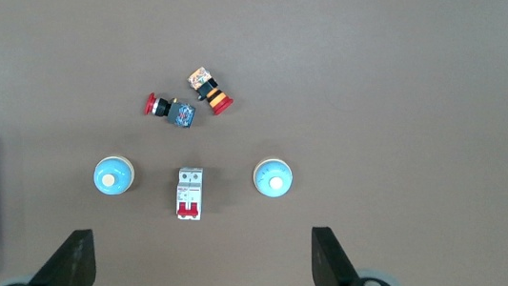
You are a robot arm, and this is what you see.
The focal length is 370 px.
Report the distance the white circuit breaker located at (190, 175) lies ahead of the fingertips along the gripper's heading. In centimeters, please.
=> About 40.7 cm.
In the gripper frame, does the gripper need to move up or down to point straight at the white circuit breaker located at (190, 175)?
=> Move the gripper down.
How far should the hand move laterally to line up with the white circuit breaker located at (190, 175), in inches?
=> That's 1.7 in left.
